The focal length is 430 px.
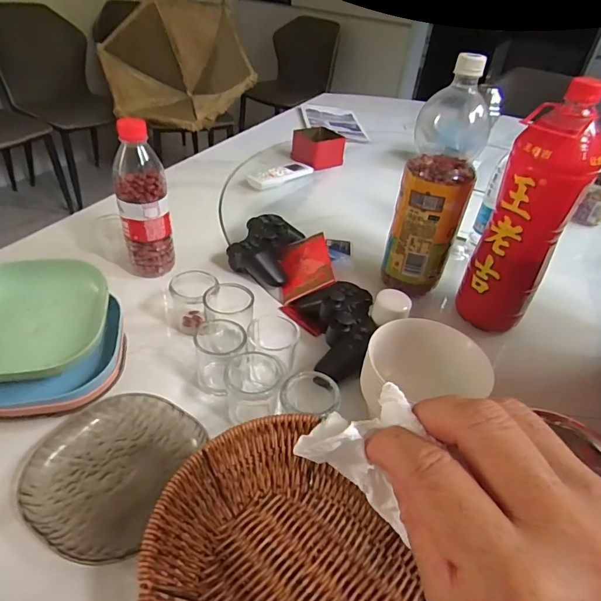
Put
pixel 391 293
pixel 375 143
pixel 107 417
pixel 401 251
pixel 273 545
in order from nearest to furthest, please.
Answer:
pixel 273 545 → pixel 107 417 → pixel 391 293 → pixel 401 251 → pixel 375 143

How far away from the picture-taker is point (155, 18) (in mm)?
2193

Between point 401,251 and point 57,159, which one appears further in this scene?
point 57,159

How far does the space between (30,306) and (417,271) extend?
46.6 centimetres

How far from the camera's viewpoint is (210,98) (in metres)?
2.326

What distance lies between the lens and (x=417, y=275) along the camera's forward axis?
0.592m

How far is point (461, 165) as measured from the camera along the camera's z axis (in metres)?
0.519

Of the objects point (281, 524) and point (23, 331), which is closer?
point (281, 524)

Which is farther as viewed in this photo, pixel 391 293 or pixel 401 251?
pixel 401 251

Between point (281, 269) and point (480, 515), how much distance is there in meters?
0.506

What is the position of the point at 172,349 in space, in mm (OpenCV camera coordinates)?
(-149, 57, 499)

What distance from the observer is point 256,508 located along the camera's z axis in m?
0.357

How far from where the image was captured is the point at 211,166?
3.044 feet

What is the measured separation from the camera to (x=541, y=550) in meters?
0.114

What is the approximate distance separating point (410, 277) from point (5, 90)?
2426 millimetres

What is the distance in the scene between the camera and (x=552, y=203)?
1.519ft

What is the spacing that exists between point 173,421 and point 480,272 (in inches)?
15.76

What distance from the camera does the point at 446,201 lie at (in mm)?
525

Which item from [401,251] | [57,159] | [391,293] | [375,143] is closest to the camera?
[391,293]

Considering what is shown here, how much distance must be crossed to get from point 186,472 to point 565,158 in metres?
0.454

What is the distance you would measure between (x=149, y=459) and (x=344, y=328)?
0.776 feet

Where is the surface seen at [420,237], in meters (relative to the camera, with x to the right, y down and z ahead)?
(0.156, -0.081, 0.559)

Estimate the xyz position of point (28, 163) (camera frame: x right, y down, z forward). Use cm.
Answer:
(-148.2, -74.8, 235.4)
